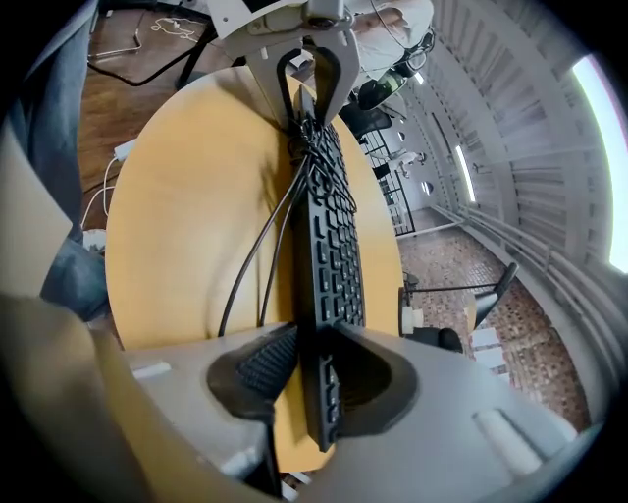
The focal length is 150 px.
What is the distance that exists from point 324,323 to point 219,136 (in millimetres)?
162

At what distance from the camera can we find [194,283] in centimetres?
6.2

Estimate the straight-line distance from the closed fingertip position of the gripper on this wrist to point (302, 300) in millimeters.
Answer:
15

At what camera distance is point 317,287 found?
109 mm

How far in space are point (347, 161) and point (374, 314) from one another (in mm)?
351

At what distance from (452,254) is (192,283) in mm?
3707

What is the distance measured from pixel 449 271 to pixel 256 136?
309.5 cm

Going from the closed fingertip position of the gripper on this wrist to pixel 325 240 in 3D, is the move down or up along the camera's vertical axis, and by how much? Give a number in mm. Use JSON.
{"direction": "up", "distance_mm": 61}

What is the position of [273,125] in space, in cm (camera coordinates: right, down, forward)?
(-4.6, -13.8, 13.3)

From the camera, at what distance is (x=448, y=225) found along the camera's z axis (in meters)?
3.48

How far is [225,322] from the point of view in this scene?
0.221ft

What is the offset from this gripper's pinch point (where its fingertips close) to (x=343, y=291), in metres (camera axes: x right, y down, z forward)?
(0.033, -0.016, 0.024)

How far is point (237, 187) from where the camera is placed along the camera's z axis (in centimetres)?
9.2

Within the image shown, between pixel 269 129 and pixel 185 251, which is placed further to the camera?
pixel 269 129

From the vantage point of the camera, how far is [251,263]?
0.299ft

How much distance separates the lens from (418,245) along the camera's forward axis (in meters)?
3.50

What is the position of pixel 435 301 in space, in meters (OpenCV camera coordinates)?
(1.671, 0.711, 1.671)

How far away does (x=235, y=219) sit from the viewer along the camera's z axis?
0.285ft

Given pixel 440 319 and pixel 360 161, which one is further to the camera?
pixel 440 319

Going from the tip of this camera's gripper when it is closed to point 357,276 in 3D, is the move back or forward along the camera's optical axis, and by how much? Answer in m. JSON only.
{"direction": "forward", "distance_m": 0.048}

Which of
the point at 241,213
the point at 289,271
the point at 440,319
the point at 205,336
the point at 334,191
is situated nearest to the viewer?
the point at 205,336

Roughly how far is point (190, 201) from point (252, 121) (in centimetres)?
10.6

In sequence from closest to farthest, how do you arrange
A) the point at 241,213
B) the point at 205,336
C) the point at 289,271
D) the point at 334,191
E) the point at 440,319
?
the point at 205,336 < the point at 241,213 < the point at 289,271 < the point at 334,191 < the point at 440,319

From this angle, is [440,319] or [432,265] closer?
[440,319]

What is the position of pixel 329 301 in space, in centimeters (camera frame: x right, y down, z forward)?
(1.1, 4.0, 11.2)

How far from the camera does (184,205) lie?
0.06 meters

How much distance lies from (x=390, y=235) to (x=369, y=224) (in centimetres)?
34.7
